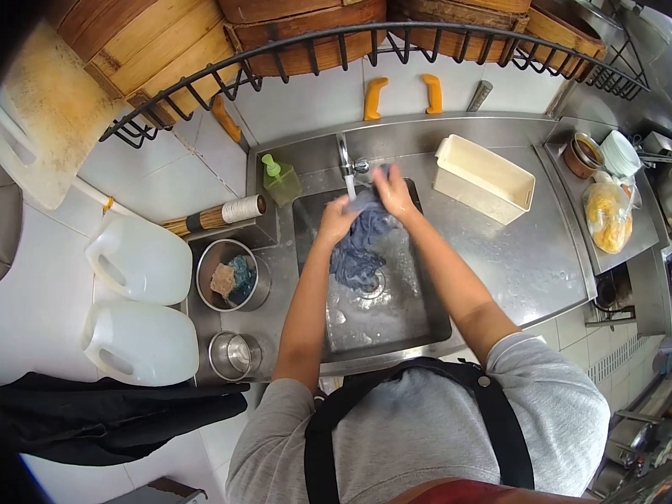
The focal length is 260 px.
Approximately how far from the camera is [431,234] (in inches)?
16.63

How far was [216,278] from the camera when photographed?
2.125ft

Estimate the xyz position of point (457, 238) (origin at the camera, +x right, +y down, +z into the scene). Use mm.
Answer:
(319, -35, 626)

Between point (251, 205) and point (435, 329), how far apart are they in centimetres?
60.9

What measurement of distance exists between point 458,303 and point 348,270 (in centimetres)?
55.8

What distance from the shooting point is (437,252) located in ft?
1.337

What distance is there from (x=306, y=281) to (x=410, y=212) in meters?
0.223

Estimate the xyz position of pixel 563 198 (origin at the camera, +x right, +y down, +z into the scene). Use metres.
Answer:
(0.743, -0.182, 0.591)

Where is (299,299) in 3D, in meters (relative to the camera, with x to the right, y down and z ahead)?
(-0.064, 0.082, 0.443)

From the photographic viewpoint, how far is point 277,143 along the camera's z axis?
25.17 inches

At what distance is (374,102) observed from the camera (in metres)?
0.537

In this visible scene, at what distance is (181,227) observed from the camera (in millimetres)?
555

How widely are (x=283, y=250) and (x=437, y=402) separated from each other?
557mm

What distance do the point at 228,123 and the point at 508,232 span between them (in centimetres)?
77.6

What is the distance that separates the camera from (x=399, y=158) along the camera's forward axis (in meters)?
0.733

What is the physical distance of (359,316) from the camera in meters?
0.858

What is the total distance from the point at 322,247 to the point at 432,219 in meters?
0.338

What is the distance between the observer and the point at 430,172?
710 millimetres
